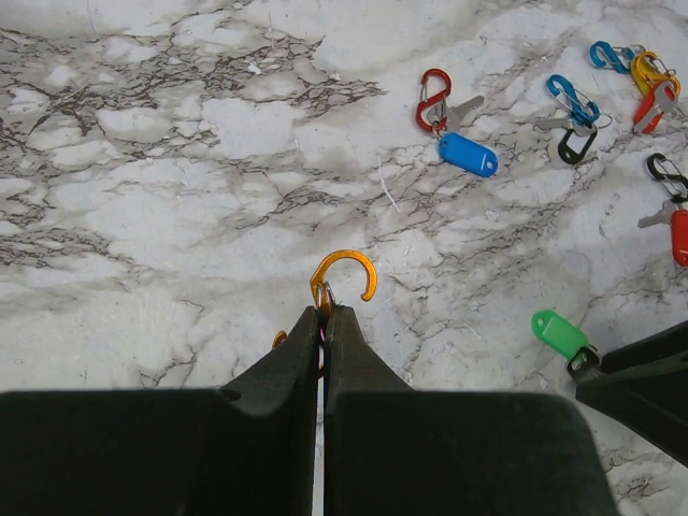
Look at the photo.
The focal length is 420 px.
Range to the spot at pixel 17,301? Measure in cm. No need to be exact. 22
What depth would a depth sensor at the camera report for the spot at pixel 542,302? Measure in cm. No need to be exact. 30
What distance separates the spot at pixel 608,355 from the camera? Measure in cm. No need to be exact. 30
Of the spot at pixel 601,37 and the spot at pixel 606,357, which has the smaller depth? spot at pixel 606,357
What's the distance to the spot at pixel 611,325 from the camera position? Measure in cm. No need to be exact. 32
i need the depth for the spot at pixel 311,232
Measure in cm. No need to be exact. 27
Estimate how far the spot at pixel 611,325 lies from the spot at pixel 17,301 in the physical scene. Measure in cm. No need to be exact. 39
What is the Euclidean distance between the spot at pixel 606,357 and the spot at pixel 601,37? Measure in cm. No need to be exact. 28
